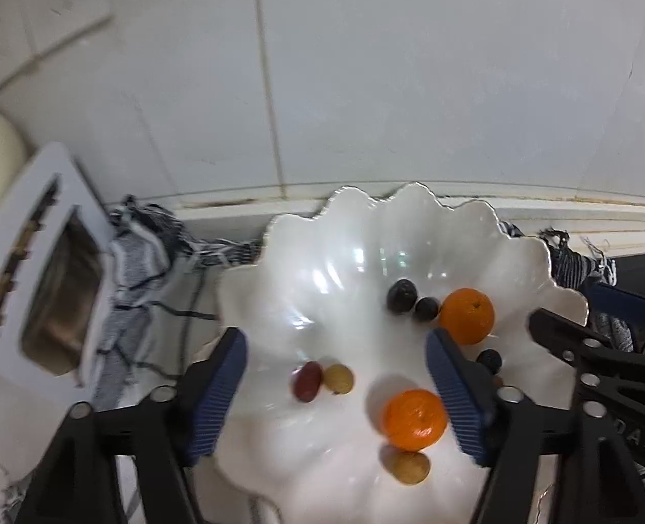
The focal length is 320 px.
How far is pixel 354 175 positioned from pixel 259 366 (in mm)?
178

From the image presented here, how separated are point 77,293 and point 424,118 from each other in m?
0.347

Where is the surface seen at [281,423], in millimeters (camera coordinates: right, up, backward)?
(-29, -113, -198)

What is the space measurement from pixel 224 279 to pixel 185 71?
0.154 m

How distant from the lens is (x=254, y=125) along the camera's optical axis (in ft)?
0.745

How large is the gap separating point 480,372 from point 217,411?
80 millimetres

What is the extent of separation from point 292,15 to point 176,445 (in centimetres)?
22.5

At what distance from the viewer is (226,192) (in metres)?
0.283

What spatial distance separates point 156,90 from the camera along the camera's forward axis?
0.190 meters

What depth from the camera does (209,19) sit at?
5.99 inches

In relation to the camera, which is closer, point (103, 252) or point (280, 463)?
point (280, 463)

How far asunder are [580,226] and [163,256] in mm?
483

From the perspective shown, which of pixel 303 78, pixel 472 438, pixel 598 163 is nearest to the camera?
pixel 472 438

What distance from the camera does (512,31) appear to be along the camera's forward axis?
0.495 ft

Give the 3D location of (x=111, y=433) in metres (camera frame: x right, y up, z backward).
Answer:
(-0.059, -0.048, -0.063)

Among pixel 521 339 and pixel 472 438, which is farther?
pixel 521 339

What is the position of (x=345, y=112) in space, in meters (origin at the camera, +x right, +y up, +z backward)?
(0.016, 0.114, -0.220)

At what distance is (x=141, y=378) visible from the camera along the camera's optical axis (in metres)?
0.218

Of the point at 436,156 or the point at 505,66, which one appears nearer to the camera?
the point at 505,66

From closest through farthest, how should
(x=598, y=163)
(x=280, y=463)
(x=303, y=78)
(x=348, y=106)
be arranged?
(x=280, y=463) < (x=303, y=78) < (x=348, y=106) < (x=598, y=163)

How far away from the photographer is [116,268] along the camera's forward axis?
0.252 m

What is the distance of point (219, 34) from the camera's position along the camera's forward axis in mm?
162

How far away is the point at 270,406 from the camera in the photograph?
20.1 cm
